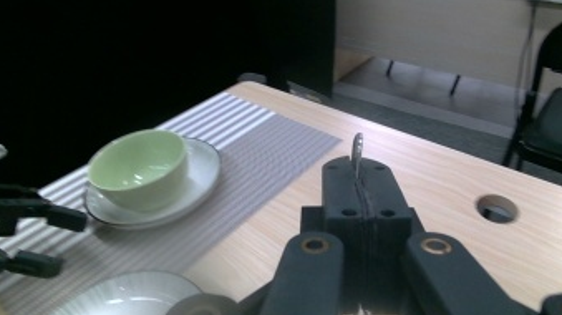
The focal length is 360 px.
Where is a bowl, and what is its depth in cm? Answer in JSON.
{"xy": [136, 166], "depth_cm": 50.2}
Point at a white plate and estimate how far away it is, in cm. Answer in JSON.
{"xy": [120, 218], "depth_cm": 44.8}
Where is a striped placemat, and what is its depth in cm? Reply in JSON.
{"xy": [269, 146], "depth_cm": 57.6}
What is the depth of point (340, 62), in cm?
209.8
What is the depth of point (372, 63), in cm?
229.0
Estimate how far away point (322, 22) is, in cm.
148.6
